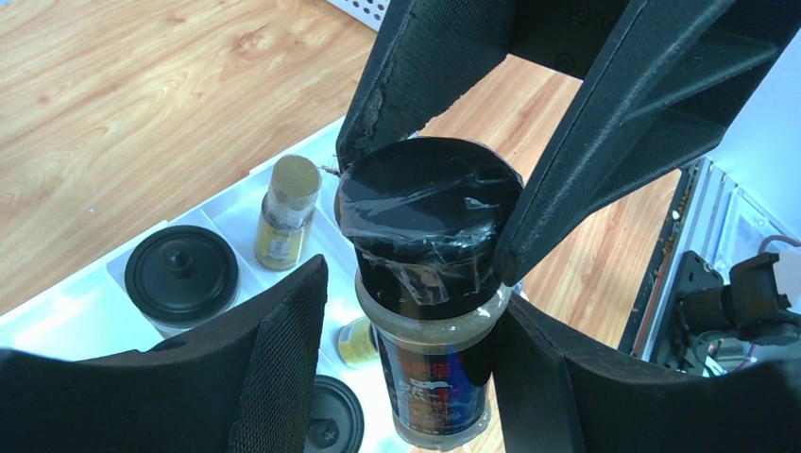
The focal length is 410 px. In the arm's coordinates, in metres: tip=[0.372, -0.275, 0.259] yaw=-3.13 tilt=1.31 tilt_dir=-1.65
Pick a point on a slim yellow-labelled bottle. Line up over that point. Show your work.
Slim yellow-labelled bottle: pixel (287, 203)
Spot straight below the gripper: (405, 281)
Offset right in the picture ~ -0.047 m
Offset up in the picture ~ 0.073 m
Picture right, in the arm's axes = (cos(yaw), sin(yaw)) = (cos(-3.13), sin(-3.13)) = (-1.000, -0.012)
Picture up, in the arm's axes = (-sin(yaw), cos(yaw)) = (0.012, -1.000)
Move = offset right * picture right + offset up * picture up = -0.047 * (-1.000, -0.012) + 0.073 * (0.012, -1.000) = (0.048, -0.072) m
Goal = tip + move = (0.372, -0.275) + (0.048, -0.072) = (0.420, -0.347) m
Distance to move = sqrt(0.048**2 + (-0.072)**2) = 0.087 m
Lined up before moving (within 0.02 m)? 0.087 >= 0.02, so no
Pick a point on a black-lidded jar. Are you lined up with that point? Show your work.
Black-lidded jar: pixel (181, 268)
Spot straight below the gripper: (405, 281)
Offset right in the picture ~ -0.102 m
Offset up in the picture ~ 0.031 m
Picture right, in the arm's axes = (cos(yaw), sin(yaw)) = (cos(-3.13), sin(-3.13)) = (-1.000, -0.012)
Picture up, in the arm's axes = (-sin(yaw), cos(yaw)) = (0.012, -1.000)
Move = offset right * picture right + offset up * picture up = -0.102 * (-1.000, -0.012) + 0.031 * (0.012, -1.000) = (0.102, -0.030) m
Goal = tip + move = (0.372, -0.275) + (0.102, -0.030) = (0.474, -0.305) m
Distance to move = sqrt(0.102**2 + (-0.030)**2) = 0.106 m
Lined up (within 0.02 m)? 0.106 >= 0.02, so no
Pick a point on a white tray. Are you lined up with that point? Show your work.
White tray: pixel (78, 323)
Spot straight below the gripper: (405, 281)
Offset right in the picture ~ -0.188 m
Offset up in the picture ~ 0.012 m, after correcting for the viewing angle (in raw pixels, the point is below the landing spot)
Picture right, in the arm's axes = (cos(yaw), sin(yaw)) = (cos(-3.13), sin(-3.13)) = (-1.000, -0.012)
Picture up, in the arm's axes = (-sin(yaw), cos(yaw)) = (0.012, -1.000)
Move = offset right * picture right + offset up * picture up = -0.188 * (-1.000, -0.012) + 0.012 * (0.012, -1.000) = (0.188, -0.010) m
Goal = tip + move = (0.372, -0.275) + (0.188, -0.010) = (0.560, -0.285) m
Distance to move = sqrt(0.188**2 + (-0.010)**2) = 0.188 m
Lined up (within 0.02 m)? 0.188 >= 0.02, so no
